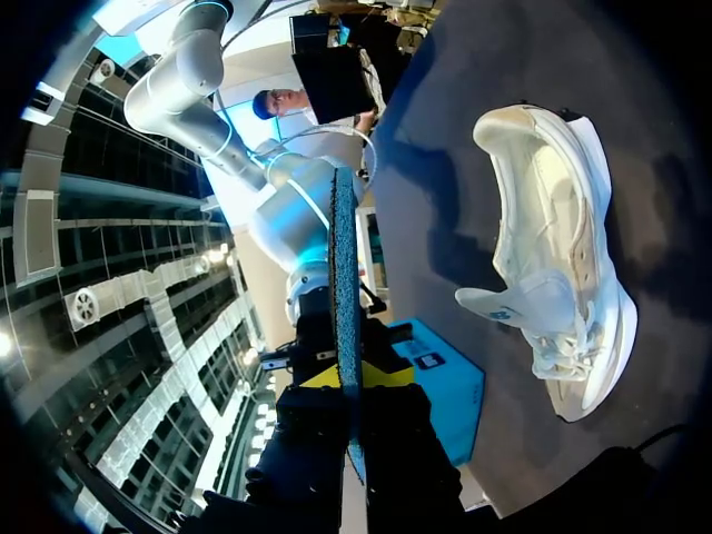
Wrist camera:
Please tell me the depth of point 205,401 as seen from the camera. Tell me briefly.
3.61 metres from the camera.

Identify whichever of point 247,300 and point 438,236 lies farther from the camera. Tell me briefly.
Point 247,300.

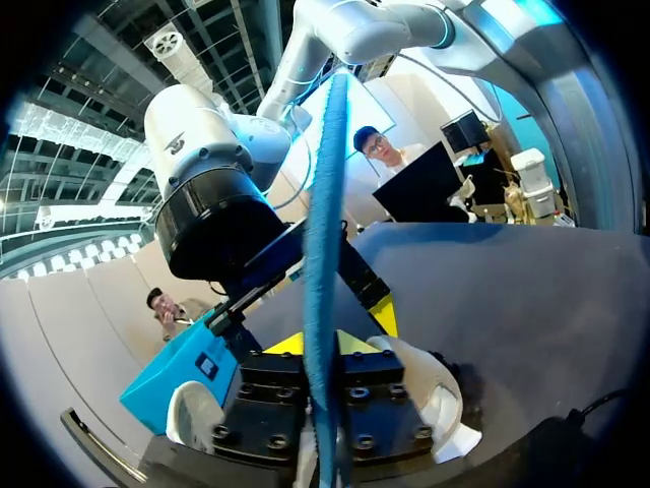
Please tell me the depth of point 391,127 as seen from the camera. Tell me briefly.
1.41 metres from the camera.

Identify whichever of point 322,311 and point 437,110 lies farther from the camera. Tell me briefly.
Point 437,110.

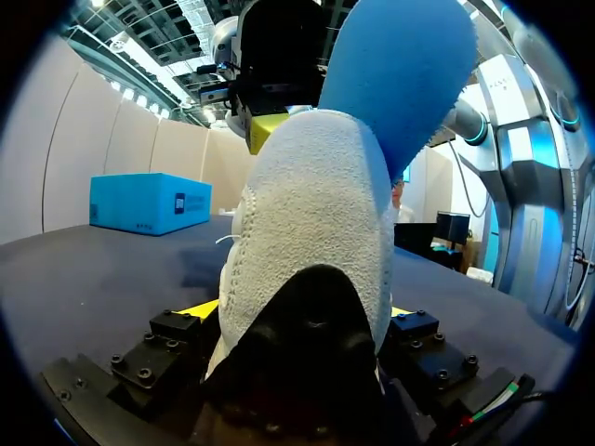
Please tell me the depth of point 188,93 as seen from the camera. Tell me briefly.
3.83 metres from the camera.

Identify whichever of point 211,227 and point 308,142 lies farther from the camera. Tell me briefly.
Point 211,227.

